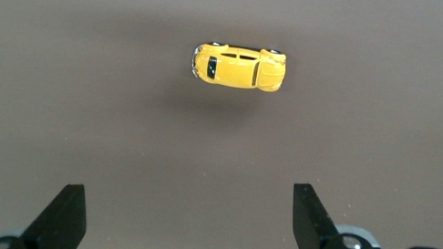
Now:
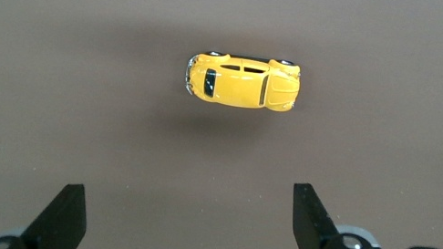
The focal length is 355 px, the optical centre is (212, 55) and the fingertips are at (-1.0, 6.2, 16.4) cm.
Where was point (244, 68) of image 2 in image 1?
[239, 56]
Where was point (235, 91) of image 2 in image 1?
[232, 75]
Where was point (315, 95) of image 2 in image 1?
[301, 79]
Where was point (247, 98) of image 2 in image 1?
[242, 80]
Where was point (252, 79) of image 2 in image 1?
[246, 65]
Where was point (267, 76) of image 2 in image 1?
[258, 62]
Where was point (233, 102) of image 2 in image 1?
[231, 83]
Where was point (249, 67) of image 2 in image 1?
[244, 55]
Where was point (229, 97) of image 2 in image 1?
[227, 79]
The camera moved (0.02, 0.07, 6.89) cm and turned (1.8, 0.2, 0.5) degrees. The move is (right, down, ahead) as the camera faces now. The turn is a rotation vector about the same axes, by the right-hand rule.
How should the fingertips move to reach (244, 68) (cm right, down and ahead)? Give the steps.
In image 1: (239, 56)
Lens distortion: small
Without the rotation = (239, 56) rotated by (-1.8, -0.2, -0.5) degrees = (238, 67)
Parallax in x = 238 - 244 = -6 px, too small to triangulate
Depth ≈ 32.6 cm
Right of the camera = (x - centre x) · depth / focal length = (244 - 212) · 32.6 / 355 = 2.9 cm
Down from the camera = (y - centre y) · depth / focal length = (68 - 55) · 32.6 / 355 = 1.2 cm
From the fingertips = (right, down, depth) - fingertips = (2.9, 1.2, 32.6) - (-1.0, 6.2, 16.4) = (3.9, -5.0, 16.2) cm
Between the fingers? no
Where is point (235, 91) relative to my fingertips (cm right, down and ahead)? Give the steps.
In image 1: (232, 75)
Lens distortion: small
Without the rotation = (232, 75) rotated by (-1.8, -0.2, -0.5) degrees = (231, 86)
Parallax in y = 86 - 91 = -5 px, too small to triangulate
Depth ≈ 32.1 cm
Right of the camera = (x - centre x) · depth / focal length = (235 - 212) · 32.1 / 355 = 2.1 cm
Down from the camera = (y - centre y) · depth / focal length = (91 - 55) · 32.1 / 355 = 3.3 cm
From the fingertips = (right, down, depth) - fingertips = (2.1, 3.3, 32.1) - (-1.0, 6.2, 16.4) = (3.1, -2.9, 15.7) cm
Between the fingers? no
